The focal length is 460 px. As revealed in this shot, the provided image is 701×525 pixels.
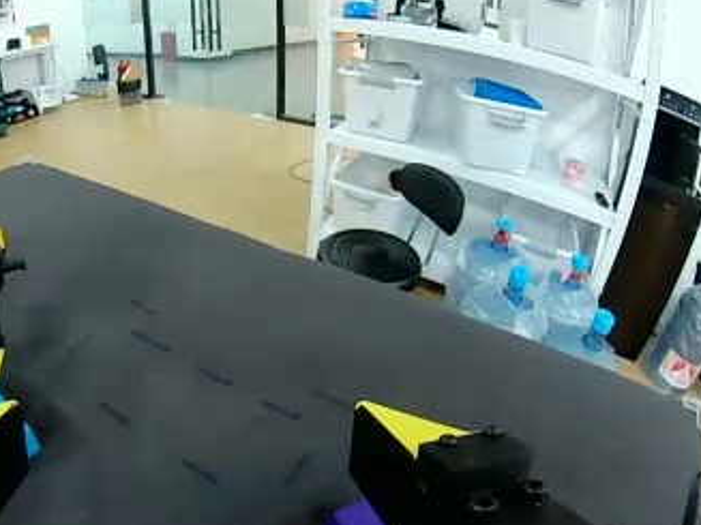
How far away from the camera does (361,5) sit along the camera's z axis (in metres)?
1.34

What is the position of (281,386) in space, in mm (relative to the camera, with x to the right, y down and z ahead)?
(-54, 105, 371)

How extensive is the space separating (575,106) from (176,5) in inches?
136.50

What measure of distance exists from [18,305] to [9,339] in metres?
0.06

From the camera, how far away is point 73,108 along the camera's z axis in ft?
11.92

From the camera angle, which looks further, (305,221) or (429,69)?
(305,221)

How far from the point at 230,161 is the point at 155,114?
137.9 centimetres

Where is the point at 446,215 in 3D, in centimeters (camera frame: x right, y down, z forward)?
(27.1, -12.5, 123.2)

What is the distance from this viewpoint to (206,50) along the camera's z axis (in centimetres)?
354.6

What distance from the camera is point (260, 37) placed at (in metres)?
3.35

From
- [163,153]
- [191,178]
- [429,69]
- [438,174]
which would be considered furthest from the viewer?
[163,153]

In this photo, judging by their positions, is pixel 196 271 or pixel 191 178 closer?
pixel 196 271

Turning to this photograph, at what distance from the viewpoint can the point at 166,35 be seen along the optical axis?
11.771 feet

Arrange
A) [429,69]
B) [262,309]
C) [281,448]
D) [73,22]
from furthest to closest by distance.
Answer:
1. [73,22]
2. [429,69]
3. [262,309]
4. [281,448]

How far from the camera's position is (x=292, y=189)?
8.276 feet

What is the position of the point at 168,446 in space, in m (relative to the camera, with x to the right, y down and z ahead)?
(-0.127, 0.139, 0.297)

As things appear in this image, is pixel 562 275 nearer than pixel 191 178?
Yes

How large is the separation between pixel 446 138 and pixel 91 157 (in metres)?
2.35

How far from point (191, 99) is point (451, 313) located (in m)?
4.02

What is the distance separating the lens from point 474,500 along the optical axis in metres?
0.07

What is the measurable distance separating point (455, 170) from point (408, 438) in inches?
57.24

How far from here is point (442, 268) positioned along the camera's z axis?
1608 millimetres

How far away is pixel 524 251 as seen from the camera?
142.8 centimetres
